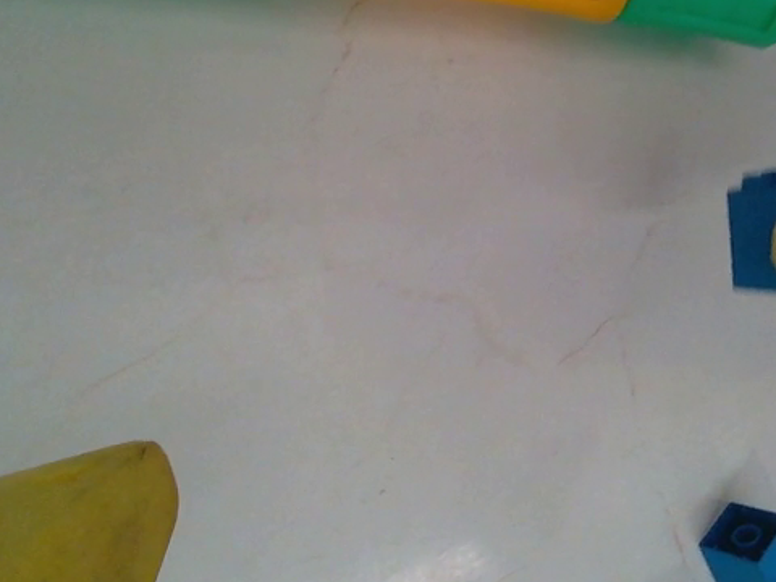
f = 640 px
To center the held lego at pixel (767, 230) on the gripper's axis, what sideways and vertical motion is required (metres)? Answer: Right by 0.100 m / down by 0.024 m
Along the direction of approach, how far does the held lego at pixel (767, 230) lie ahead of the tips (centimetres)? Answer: ~13.6 cm
